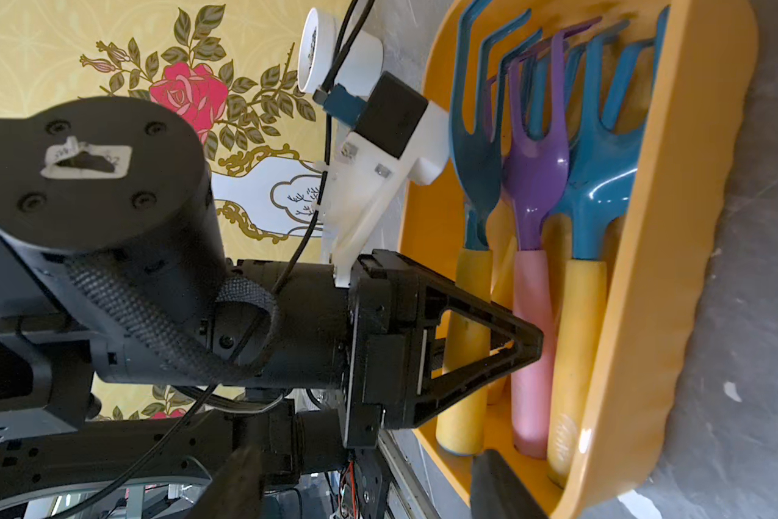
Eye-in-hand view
Which side edge, right or left, could the purple rake at (535, 171) reach only after the longer sideways trip? left
If I widen the canvas only on the side where the purple rake at (535, 171) lies relative to the gripper, do I extend the right or left edge? right
